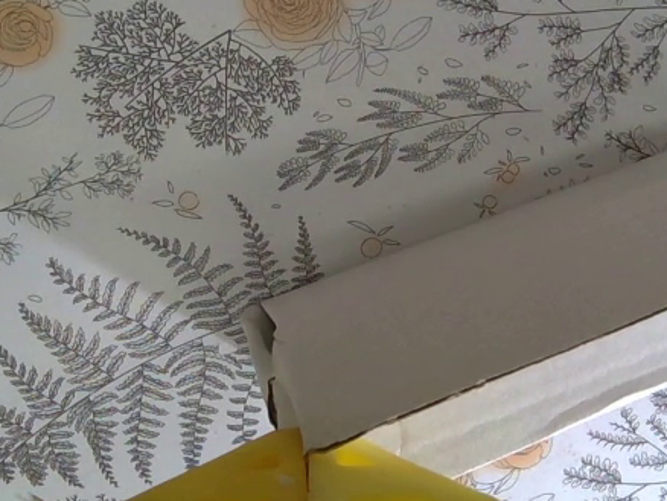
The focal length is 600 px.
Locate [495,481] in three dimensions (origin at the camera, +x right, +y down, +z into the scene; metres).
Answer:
(0.066, 0.094, 0.246)

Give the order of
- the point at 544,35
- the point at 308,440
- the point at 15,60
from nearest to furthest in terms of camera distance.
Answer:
the point at 308,440 → the point at 15,60 → the point at 544,35

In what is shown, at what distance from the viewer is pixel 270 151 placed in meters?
0.230

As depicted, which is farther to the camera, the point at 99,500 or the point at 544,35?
the point at 544,35

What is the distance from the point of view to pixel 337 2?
233mm

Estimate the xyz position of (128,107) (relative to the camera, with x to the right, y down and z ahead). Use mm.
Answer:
(-78, -55, 221)

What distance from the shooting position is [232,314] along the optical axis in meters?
0.228

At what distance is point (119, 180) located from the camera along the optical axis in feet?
0.724

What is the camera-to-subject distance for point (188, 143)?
0.737 feet

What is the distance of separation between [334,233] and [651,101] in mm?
146

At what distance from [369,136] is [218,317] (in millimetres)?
92

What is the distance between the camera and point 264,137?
0.753 feet

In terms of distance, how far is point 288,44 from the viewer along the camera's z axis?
0.231m

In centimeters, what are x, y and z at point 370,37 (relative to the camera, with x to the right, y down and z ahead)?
(1.5, -8.5, 23.6)

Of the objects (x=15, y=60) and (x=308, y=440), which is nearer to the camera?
(x=308, y=440)

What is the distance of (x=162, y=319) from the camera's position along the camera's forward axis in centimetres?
22.4

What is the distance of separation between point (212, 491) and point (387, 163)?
0.181 m

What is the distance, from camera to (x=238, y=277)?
228 millimetres

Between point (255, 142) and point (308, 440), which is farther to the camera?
point (255, 142)

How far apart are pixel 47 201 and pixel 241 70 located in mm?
89

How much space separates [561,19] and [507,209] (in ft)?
0.271

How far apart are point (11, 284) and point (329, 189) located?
126 millimetres

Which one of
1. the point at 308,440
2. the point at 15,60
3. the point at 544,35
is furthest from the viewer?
the point at 544,35
